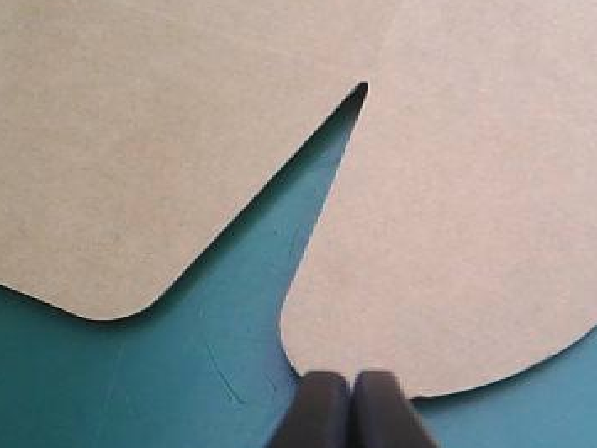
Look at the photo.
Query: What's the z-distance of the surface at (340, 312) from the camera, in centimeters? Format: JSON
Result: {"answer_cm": 23.0}
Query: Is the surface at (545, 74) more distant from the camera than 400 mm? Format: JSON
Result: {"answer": false}
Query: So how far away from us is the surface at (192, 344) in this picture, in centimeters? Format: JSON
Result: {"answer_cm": 23.1}
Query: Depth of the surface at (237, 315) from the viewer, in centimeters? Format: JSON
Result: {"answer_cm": 23.3}
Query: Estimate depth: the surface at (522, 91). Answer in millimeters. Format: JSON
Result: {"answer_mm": 255}
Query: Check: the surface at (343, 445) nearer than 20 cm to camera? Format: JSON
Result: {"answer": true}
